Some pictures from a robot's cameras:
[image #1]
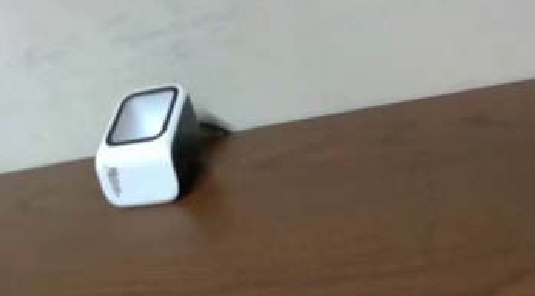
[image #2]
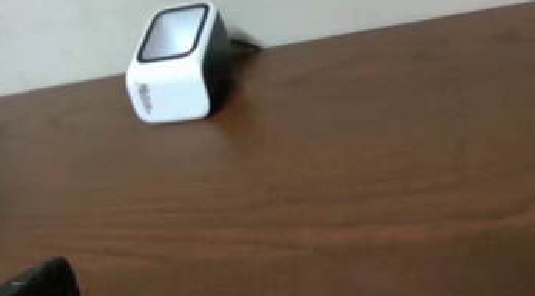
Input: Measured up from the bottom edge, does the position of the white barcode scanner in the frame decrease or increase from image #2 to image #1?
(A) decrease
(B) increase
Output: (A)
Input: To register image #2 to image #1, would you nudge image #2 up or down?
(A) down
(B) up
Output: (A)
